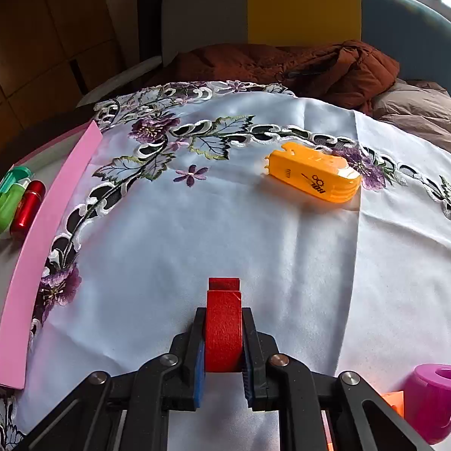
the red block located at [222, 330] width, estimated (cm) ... 1.6
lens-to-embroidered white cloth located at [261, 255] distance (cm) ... 14.1
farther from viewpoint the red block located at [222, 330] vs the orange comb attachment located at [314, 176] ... orange comb attachment
